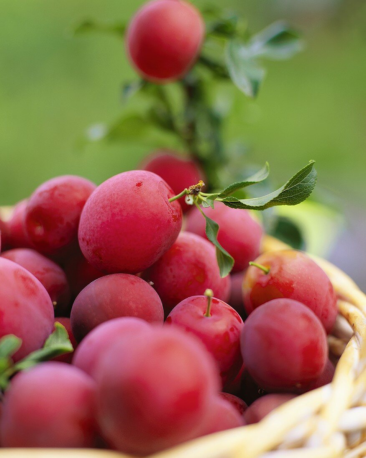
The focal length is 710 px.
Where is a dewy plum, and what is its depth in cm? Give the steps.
Position in the image: (155, 390)
Endpoints: (110, 444), (196, 339)
Size in pixels = √((196 - 110)² + (444 - 339)²) = 136 px
Physical size ≈ 3.6 cm
Distance from the camera = focal length · physical size / size in pixels = 710 · 3.6 / 136 = 18.8 cm
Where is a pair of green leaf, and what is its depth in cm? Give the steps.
Position in the image: (261, 202)
Endpoints: (207, 237), (314, 163)
Size in pixels = √((314 - 207)² + (237 - 163)²) = 130 px
Physical size ≈ 4.4 cm
Distance from the camera = focal length · physical size / size in pixels = 710 · 4.4 / 130 = 24.0 cm
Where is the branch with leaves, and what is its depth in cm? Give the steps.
Position in the image: (196, 89)
Endpoints: (82, 142), (289, 27)
Size in pixels = √((289 - 82)² + (142 - 27)²) = 237 px
Physical size ≈ 13.2 cm
Distance from the camera = focal length · physical size / size in pixels = 710 · 13.2 / 237 = 39.5 cm
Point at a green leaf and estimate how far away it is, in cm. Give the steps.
Position in the image: (282, 193)
Endpoints: (231, 207), (316, 180)
Size in pixels = √((316 - 231)² + (207 - 180)²) = 89 px
Physical size ≈ 3.0 cm
Distance from the camera = focal length · physical size / size in pixels = 710 · 3.0 / 89 = 23.9 cm
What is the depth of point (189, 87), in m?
0.39
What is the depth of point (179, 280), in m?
0.25
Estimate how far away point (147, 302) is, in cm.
23.1
